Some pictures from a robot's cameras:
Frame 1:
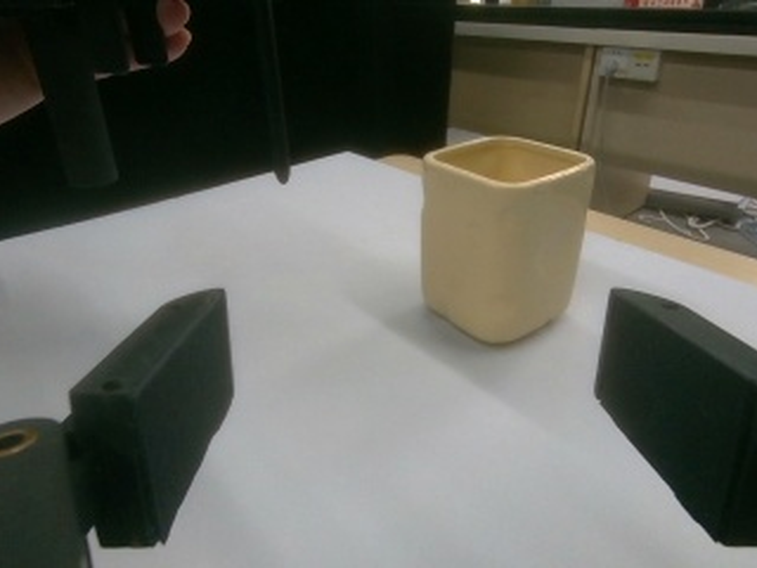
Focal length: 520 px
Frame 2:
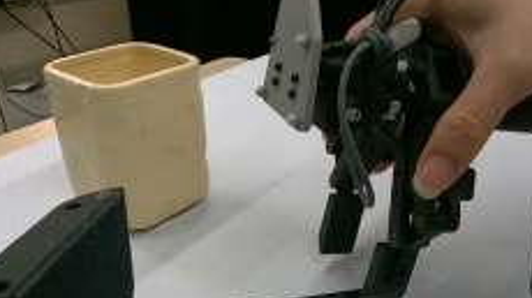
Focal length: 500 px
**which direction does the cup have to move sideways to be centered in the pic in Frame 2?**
right

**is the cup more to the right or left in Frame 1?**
right

